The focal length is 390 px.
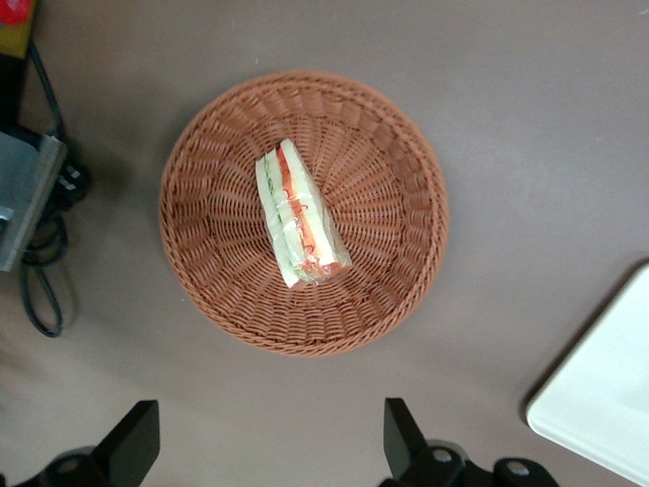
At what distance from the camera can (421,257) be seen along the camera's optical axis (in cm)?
41.4

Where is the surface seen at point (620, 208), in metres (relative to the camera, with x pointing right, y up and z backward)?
(0.326, 0.045, -0.435)

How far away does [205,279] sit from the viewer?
440 millimetres

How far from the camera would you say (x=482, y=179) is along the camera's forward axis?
434 millimetres

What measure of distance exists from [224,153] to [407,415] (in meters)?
0.36

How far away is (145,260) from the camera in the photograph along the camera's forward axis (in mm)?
480

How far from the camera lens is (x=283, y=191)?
0.37 meters

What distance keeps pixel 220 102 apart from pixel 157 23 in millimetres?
128

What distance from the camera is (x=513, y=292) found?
0.47 metres

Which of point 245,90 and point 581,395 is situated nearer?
point 245,90

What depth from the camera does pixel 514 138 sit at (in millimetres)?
421

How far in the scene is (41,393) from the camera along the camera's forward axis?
1.775ft

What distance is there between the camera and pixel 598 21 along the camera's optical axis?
388mm

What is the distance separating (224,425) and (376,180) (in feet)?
1.28

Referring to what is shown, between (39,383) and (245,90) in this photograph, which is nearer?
(245,90)

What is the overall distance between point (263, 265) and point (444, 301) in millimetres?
222

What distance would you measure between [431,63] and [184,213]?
0.995 feet

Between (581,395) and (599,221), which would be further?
(581,395)

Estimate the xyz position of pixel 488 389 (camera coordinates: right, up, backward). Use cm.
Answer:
(20.8, -18.1, -50.5)

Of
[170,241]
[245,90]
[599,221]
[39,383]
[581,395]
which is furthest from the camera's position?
[39,383]

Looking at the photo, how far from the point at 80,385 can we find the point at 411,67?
58.1 centimetres

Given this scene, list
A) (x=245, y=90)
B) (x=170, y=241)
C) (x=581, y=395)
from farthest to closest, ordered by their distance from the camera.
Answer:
(x=581, y=395) > (x=170, y=241) > (x=245, y=90)

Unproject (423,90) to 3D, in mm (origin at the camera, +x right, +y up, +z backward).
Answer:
(101, 166, -413)
